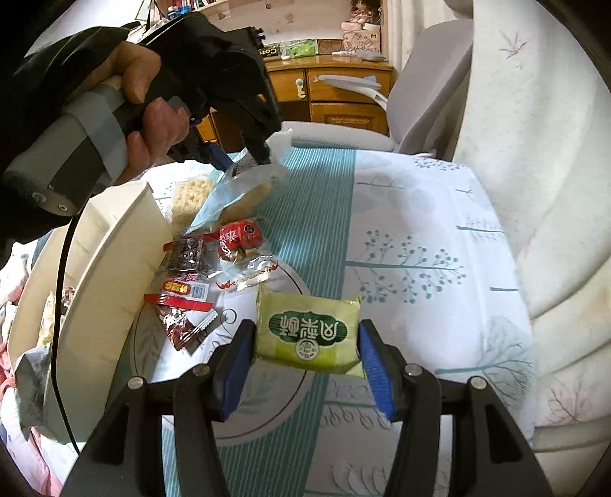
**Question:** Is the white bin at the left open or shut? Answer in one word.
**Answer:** Open

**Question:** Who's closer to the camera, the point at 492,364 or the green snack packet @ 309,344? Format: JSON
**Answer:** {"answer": "green snack packet @ 309,344"}

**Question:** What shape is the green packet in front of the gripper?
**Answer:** It is roughly rectangular, like a small pillow.

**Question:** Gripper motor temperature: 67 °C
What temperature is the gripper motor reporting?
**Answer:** 67 °C

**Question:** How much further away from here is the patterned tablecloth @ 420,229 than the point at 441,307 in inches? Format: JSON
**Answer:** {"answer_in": 2.0}

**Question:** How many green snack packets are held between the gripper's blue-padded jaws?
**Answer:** Just one

